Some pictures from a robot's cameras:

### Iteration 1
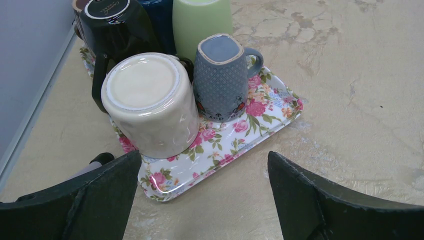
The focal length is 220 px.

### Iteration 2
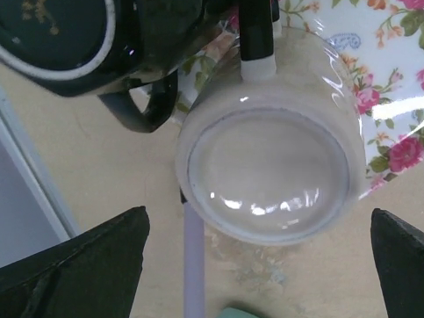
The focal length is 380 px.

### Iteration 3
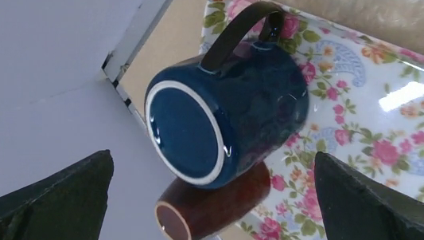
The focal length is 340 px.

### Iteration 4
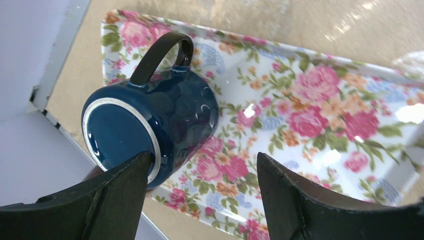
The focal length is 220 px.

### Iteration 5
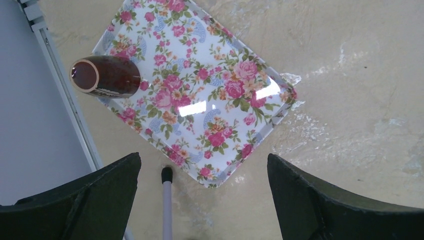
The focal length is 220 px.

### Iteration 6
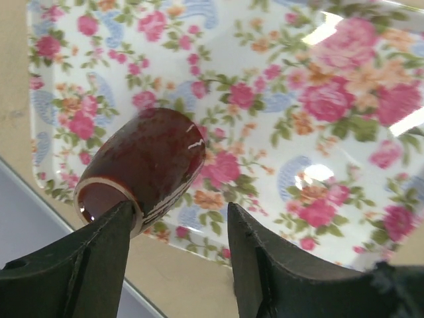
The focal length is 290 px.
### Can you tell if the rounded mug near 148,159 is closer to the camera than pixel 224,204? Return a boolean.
true

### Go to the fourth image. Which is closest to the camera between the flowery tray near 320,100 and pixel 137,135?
pixel 137,135

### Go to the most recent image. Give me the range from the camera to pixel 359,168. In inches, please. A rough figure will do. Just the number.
8

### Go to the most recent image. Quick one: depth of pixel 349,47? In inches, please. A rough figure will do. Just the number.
7

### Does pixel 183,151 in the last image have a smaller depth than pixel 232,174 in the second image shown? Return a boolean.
false

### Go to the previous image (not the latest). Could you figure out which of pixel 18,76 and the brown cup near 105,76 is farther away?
pixel 18,76

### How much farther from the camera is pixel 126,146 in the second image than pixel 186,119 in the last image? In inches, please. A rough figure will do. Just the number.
3

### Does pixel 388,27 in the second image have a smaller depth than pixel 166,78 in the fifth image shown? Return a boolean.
true

